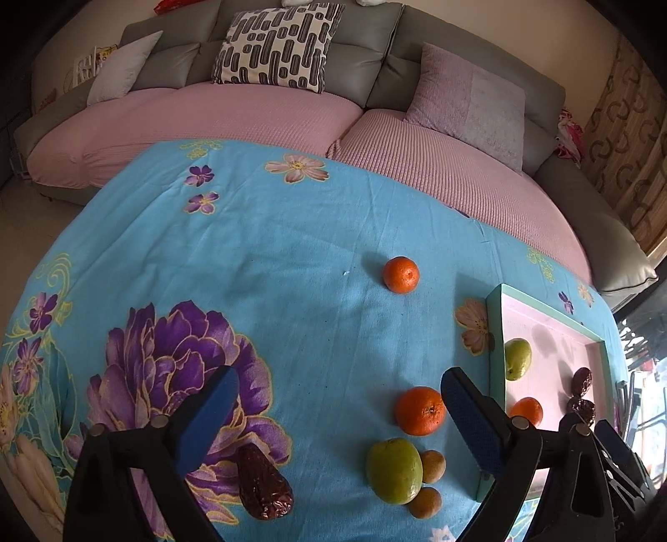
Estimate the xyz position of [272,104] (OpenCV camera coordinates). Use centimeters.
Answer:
(-15.5, -44.8, 47.1)

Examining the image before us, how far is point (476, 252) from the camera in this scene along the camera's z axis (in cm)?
30.9

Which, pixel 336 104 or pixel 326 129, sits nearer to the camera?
pixel 326 129

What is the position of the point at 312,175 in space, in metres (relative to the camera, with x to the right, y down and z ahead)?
(-0.035, -0.158, 0.315)

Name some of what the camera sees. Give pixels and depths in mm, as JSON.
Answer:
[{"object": "green fruit", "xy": [394, 470], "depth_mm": 132}, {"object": "date", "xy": [262, 485], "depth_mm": 116}]

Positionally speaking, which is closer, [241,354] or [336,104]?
[241,354]

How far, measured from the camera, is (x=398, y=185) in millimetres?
347

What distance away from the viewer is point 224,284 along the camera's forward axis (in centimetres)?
20.8

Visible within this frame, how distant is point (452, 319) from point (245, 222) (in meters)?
0.237

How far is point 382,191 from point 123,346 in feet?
1.139

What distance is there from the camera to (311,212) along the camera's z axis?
276 mm

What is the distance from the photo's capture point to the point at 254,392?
0.543 feet

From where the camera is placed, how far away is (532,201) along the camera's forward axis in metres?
0.476

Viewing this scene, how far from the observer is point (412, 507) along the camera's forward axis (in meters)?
0.130

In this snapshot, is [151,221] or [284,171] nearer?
[151,221]

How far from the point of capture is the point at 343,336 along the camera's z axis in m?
0.207

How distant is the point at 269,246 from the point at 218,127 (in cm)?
36.1

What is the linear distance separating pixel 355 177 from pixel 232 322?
25.8 cm
